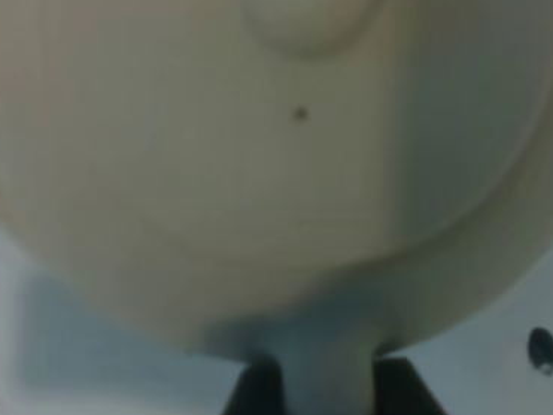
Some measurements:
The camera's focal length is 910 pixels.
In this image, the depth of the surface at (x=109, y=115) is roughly 161 mm.
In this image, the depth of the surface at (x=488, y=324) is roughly 193 mm.
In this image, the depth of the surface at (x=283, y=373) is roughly 112 mm.
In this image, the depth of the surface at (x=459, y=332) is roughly 192 mm.
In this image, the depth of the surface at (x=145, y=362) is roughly 183 mm.
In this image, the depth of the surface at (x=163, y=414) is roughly 184 mm.
